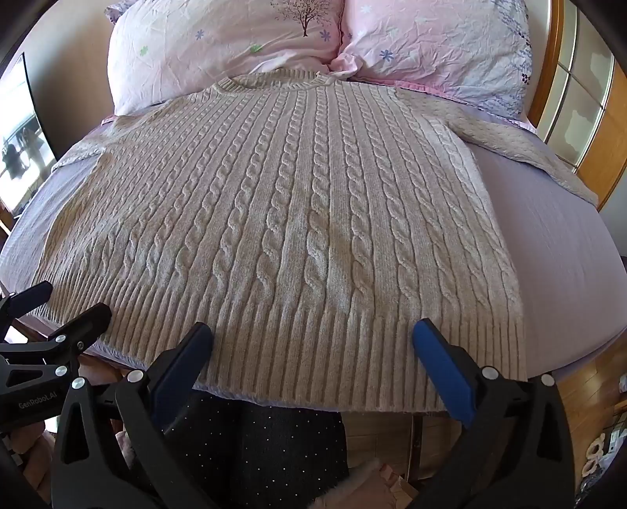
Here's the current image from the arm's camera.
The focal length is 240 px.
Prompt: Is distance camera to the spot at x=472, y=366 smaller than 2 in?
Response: nope

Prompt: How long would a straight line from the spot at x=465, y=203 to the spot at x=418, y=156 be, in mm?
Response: Somewhere around 66 mm.

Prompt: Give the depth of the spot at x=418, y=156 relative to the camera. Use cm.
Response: Estimated at 19.7 cm.

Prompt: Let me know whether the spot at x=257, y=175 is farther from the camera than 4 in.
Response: yep

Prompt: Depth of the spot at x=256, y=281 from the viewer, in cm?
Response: Approximately 12.3 cm.

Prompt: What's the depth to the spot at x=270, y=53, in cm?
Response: I'd estimate 31.3 cm.

